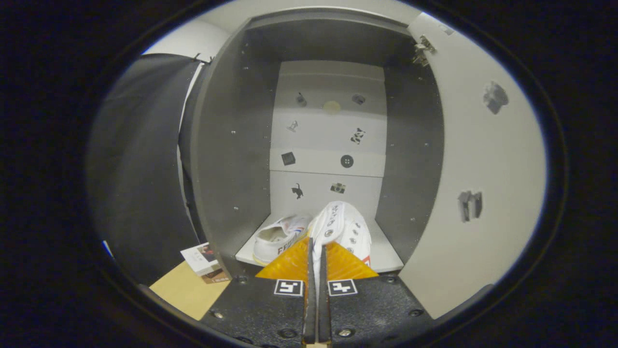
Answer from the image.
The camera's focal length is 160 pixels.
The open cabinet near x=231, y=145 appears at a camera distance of 24.4 cm.
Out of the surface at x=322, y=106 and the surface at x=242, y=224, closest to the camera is the surface at x=242, y=224.
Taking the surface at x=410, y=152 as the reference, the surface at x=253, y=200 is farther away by 7.1 cm.
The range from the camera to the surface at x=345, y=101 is 41.6 cm.
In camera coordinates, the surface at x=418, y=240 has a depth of 20.1 cm.
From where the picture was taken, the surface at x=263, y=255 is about 22.6 cm away.
